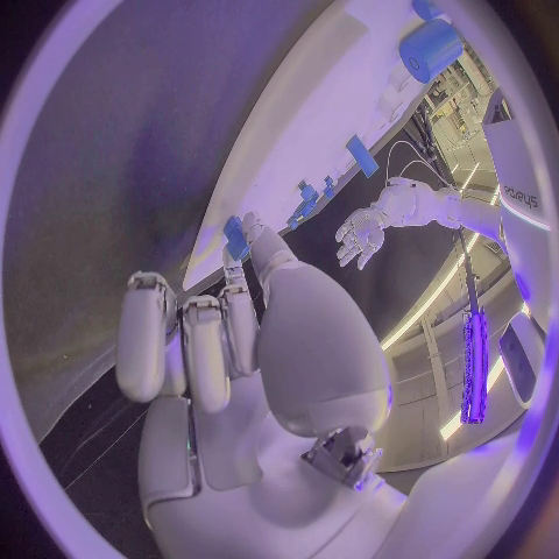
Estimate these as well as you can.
Which of these is closer to the viewer: the spot at column 347, row 131 or the spot at column 401, row 318?
1) the spot at column 401, row 318
2) the spot at column 347, row 131
2
Can you tell me which is farther away, the spot at column 179, row 191 or the spot at column 294, row 161?
1) the spot at column 179, row 191
2) the spot at column 294, row 161
2
Judge whether the spot at column 168, row 192 lies more than 40 millimetres away from the camera.
1) No
2) Yes
2
How far off is the spot at column 147, row 209 from the spot at column 179, row 191?
1) 186 millimetres
2) 19 millimetres
3) 87 millimetres
4) 41 millimetres
2
Which lies at the greater depth: the spot at column 174, row 278 or the spot at column 147, row 209?
1) the spot at column 147, row 209
2) the spot at column 174, row 278
2
